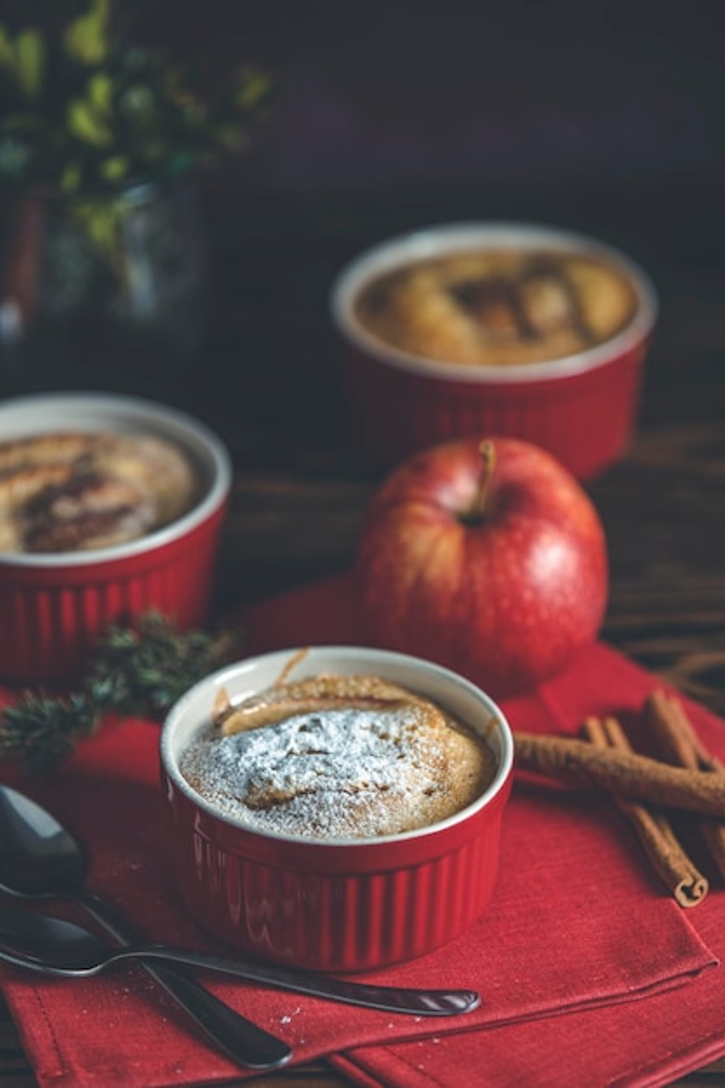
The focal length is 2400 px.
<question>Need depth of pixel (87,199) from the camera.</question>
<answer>Depth: 80 cm.</answer>
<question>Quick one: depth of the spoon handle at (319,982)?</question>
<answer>Somewhere near 59 cm.</answer>
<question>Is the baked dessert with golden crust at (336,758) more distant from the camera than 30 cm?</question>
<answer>Yes</answer>
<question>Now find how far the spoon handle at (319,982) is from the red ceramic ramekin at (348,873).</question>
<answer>It's about 3 cm.</answer>
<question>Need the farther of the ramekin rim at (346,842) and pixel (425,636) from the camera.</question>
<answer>The farther one is pixel (425,636).</answer>
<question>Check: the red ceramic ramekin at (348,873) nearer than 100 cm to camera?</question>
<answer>Yes</answer>
